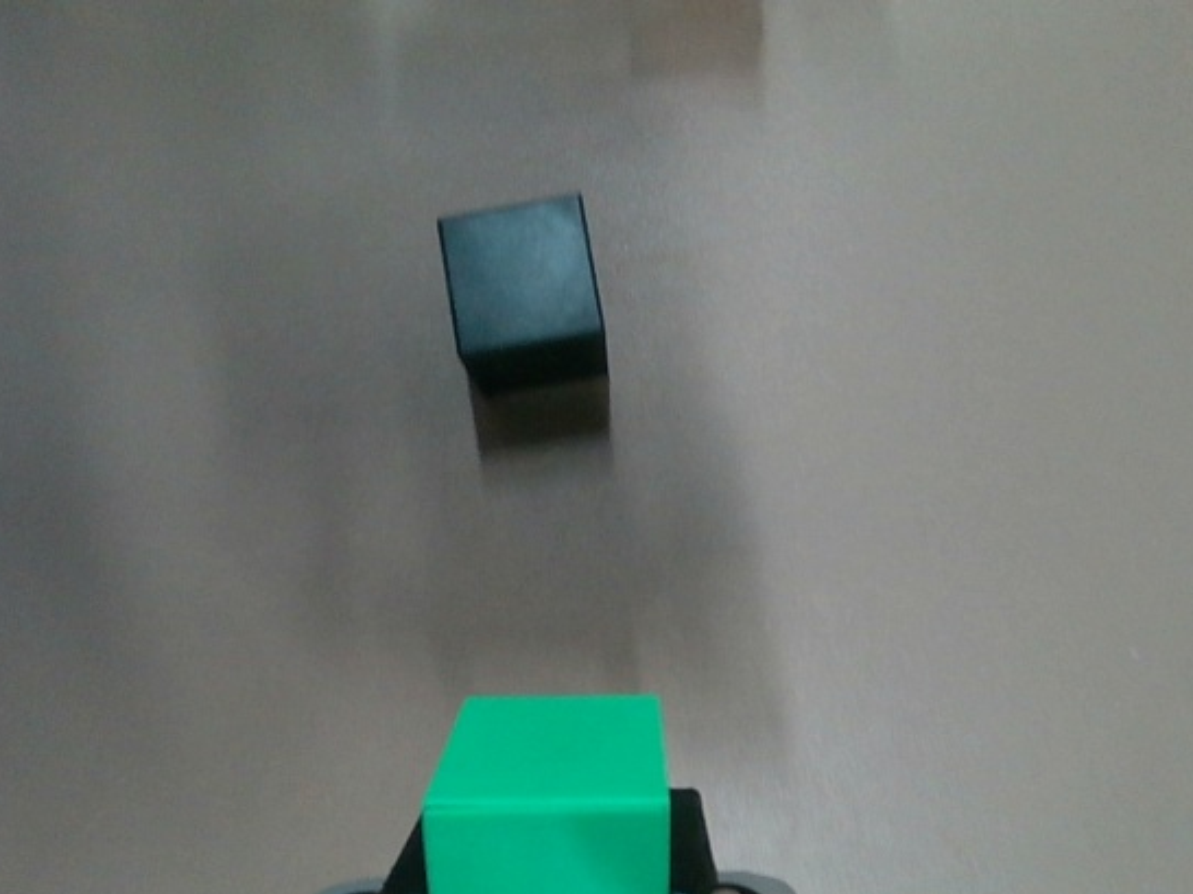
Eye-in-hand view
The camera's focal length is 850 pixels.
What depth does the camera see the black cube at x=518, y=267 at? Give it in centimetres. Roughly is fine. 19
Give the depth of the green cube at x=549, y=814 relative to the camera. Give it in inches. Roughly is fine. 5
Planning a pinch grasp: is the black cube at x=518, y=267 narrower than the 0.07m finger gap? yes
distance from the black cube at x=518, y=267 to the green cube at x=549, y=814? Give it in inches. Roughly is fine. 5
